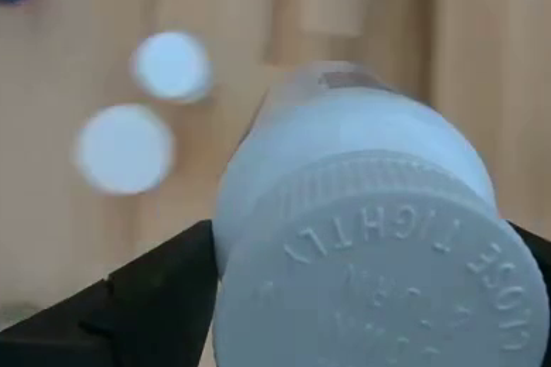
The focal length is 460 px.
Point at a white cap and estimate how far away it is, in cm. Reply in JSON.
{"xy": [125, 143], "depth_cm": 22.9}
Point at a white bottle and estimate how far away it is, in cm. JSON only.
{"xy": [382, 314], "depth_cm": 6.5}
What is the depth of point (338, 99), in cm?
8.6
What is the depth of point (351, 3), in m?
0.31
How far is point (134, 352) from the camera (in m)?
0.07
